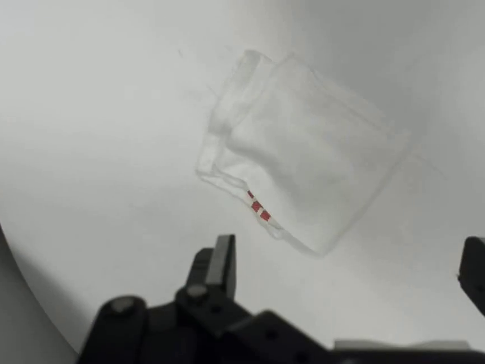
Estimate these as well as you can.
Check whether the cloth measures more than 10 inches from side to side. Answer: Nope
Estimate the distance from the camera to the cloth. Answer: About 16.4 inches
